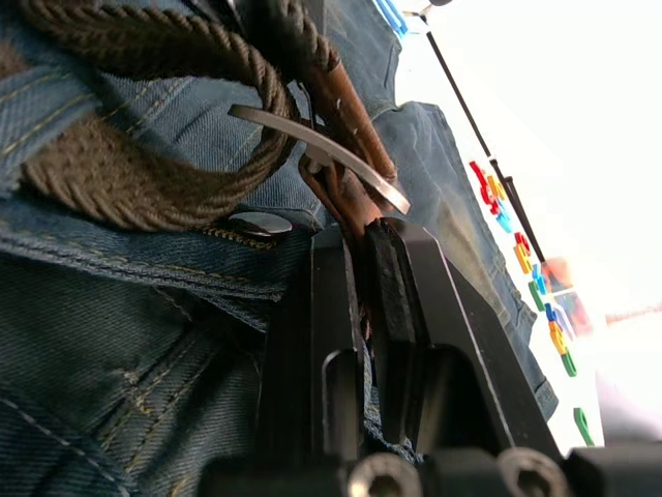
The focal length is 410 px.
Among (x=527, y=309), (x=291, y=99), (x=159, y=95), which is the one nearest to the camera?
(x=291, y=99)

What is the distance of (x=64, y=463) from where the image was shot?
0.078 metres

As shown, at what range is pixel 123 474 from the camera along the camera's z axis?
0.083 meters

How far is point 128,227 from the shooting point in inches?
3.21

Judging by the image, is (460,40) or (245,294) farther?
(460,40)

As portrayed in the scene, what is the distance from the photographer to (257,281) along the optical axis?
94mm

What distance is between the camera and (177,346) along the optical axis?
9.7 centimetres

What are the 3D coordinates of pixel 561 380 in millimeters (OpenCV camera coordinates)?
(304, 182, 522)

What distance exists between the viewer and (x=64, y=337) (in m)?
0.083

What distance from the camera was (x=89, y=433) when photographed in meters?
0.081

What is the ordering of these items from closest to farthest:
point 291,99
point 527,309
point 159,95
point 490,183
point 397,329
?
point 397,329
point 291,99
point 159,95
point 527,309
point 490,183

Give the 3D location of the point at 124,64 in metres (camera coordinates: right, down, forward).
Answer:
(-0.047, -0.040, 0.093)

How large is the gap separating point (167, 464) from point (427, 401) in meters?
0.061

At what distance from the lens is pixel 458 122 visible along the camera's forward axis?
1.991 ft

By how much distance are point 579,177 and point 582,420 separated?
37.0cm

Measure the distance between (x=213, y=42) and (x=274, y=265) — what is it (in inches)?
1.90

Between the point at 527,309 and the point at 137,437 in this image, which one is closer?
the point at 137,437

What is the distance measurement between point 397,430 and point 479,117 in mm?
687

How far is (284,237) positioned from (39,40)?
6.8 cm

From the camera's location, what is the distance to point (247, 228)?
0.096m

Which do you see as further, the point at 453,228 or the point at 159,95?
the point at 453,228

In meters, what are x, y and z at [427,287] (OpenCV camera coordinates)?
(0.016, 0.008, 0.066)

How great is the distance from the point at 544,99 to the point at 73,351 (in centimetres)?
70.9
